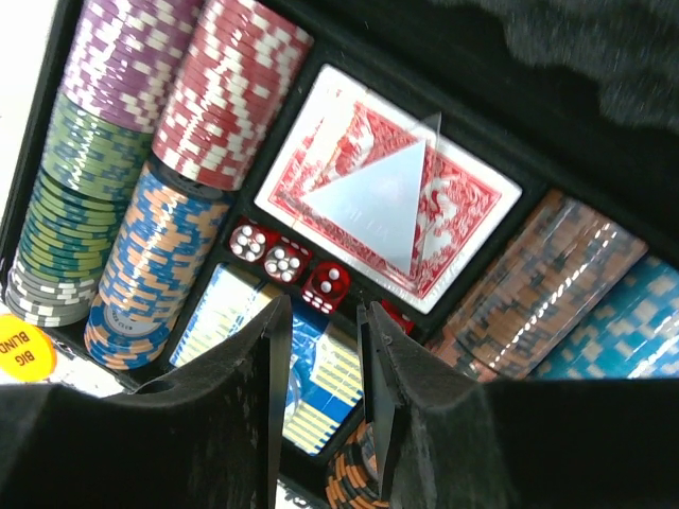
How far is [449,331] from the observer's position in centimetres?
17.3

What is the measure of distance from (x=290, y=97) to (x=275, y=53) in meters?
0.021

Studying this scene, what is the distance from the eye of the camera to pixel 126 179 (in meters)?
0.180

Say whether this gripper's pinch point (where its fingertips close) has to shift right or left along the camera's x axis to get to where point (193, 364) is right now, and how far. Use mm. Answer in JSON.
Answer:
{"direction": "left", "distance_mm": 27}

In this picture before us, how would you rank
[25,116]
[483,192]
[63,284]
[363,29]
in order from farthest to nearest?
[25,116] → [63,284] → [483,192] → [363,29]

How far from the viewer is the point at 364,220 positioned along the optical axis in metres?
0.168

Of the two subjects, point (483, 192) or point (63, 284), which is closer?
point (483, 192)

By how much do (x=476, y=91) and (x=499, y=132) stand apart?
0.62 inches

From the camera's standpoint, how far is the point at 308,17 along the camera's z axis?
139 millimetres

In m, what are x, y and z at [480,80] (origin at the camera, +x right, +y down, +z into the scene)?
(0.046, -0.059, 0.137)

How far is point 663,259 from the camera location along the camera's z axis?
14.6cm

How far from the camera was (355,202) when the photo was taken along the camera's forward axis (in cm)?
16.6

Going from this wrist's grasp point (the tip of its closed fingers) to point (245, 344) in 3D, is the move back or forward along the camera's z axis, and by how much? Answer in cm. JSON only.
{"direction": "back", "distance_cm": 4.6}

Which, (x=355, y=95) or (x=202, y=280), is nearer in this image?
(x=355, y=95)

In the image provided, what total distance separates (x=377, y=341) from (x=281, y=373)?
0.132 ft

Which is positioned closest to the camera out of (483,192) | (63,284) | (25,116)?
(483,192)

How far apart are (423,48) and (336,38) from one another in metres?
0.029

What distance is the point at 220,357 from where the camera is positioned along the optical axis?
0.307 ft

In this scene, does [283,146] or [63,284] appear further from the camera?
[63,284]

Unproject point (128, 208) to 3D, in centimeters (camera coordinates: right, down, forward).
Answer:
(-9.1, -2.1, 17.6)

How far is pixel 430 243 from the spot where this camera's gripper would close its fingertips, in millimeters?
54

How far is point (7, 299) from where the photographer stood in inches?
7.87

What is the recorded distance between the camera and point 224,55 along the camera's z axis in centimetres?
14.3

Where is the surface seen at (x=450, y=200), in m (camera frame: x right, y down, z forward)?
(0.043, -0.023, 0.166)

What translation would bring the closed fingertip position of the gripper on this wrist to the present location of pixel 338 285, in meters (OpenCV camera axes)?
(0.004, -0.007, 0.038)

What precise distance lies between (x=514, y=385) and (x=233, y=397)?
57 millimetres

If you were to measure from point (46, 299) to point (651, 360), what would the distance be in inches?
10.14
